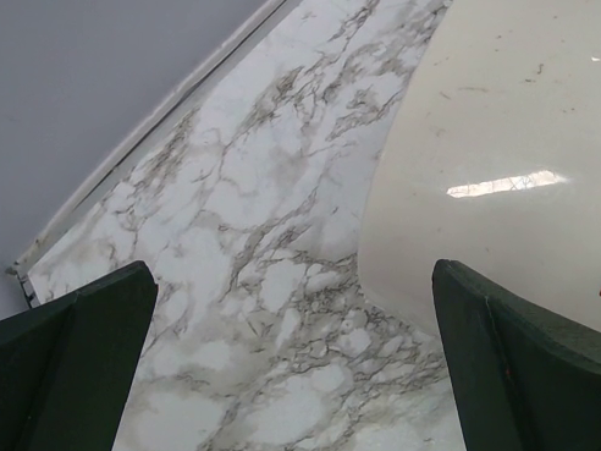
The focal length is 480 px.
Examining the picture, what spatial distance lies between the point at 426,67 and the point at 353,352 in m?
0.30

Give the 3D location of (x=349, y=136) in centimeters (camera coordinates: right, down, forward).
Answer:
(5.2, -9.3, 49.6)

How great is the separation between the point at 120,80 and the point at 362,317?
0.39m

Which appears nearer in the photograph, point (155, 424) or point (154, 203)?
point (155, 424)

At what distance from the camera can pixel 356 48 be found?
0.52 metres

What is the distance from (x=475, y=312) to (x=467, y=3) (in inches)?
6.69

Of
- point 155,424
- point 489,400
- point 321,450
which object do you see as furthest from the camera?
point 155,424

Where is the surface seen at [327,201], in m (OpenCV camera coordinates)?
(0.028, -0.025, 0.488)

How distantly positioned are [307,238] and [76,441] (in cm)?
38.7

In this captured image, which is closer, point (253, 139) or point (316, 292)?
point (316, 292)

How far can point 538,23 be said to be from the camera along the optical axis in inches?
7.92

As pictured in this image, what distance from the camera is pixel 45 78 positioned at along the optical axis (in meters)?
0.51

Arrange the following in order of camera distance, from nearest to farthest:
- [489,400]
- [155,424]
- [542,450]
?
[542,450] → [489,400] → [155,424]

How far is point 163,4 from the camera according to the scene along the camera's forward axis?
520 millimetres

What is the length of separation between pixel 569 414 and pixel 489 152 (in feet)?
0.47

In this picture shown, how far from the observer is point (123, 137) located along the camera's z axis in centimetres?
61.6

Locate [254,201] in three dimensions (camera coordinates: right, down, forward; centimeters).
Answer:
(-4.9, -2.7, 52.1)

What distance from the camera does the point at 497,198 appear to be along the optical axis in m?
0.19

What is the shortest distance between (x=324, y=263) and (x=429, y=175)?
0.28m

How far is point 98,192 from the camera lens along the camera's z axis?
0.63 metres

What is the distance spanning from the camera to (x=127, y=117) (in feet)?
1.97

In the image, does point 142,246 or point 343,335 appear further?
point 142,246

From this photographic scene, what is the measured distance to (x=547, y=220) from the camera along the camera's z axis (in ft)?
0.60
